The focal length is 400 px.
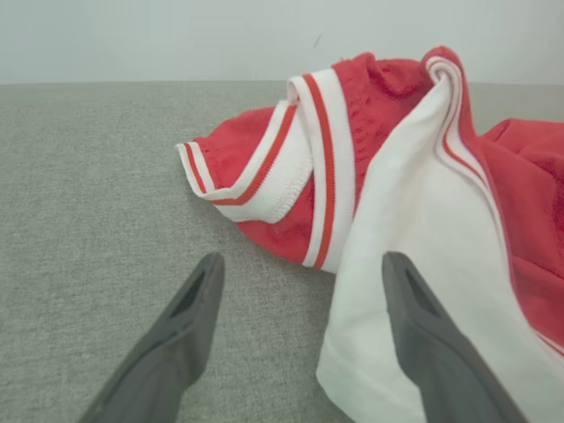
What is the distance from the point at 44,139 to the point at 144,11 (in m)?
0.310

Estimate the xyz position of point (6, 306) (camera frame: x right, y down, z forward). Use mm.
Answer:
(-111, 38, 155)

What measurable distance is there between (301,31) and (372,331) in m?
0.502

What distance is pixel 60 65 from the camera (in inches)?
19.79

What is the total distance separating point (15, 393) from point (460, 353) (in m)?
0.145

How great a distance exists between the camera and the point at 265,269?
181mm

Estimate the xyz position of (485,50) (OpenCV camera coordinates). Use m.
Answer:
(0.322, -0.255, 0.630)

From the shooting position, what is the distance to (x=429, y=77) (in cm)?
15.0

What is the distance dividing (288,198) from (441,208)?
0.197ft

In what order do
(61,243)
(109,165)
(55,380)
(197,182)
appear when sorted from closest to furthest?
(55,380) → (61,243) → (197,182) → (109,165)

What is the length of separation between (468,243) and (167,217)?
0.461ft

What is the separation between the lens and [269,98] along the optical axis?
34.0 centimetres

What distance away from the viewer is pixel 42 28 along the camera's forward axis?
18.81 inches

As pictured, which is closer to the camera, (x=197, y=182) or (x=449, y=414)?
(x=449, y=414)

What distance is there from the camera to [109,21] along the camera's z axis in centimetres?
49.2

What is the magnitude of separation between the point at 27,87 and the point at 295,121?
265mm

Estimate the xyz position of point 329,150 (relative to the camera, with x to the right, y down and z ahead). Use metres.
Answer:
(0.019, -0.024, 0.156)

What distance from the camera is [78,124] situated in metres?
0.273

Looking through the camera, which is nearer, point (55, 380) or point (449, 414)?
point (449, 414)

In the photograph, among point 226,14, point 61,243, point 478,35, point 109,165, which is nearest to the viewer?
point 61,243

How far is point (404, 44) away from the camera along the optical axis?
0.597 m

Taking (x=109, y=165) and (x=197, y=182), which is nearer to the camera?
(x=197, y=182)

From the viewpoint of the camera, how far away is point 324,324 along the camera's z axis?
6.41 inches
